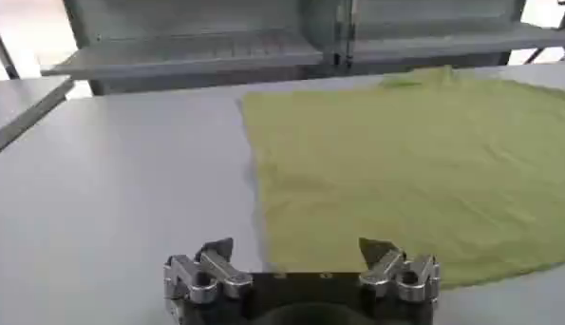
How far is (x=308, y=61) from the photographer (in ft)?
3.486

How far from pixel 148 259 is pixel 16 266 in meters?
0.104

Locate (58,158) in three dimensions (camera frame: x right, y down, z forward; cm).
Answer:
(-28.3, -0.5, 38.8)

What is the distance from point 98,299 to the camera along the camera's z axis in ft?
0.709

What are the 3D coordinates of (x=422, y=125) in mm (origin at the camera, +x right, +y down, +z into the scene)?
(196, -51, 442)

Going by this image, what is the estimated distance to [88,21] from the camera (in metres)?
1.233

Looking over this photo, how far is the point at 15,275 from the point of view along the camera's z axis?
0.772 feet

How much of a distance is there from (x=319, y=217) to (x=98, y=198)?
22.5 cm

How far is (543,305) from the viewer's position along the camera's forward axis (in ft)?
0.711

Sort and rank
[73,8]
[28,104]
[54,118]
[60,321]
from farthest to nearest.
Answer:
[73,8] > [28,104] > [54,118] > [60,321]

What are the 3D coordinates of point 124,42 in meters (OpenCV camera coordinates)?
(-0.641, -0.488, 1.263)

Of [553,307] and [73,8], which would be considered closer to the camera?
[553,307]

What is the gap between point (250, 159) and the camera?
377 mm

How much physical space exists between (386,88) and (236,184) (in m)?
0.368

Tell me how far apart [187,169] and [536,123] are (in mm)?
480

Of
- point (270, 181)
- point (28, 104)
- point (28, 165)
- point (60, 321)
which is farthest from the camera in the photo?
point (28, 104)

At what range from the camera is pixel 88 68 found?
97.3cm

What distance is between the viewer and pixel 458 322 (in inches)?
7.99

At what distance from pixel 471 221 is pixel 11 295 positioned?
14.75 inches

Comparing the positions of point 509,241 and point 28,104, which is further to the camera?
point 28,104

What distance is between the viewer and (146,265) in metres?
0.242

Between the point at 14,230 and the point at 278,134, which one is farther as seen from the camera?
the point at 278,134

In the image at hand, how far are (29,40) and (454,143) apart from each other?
5.944 feet
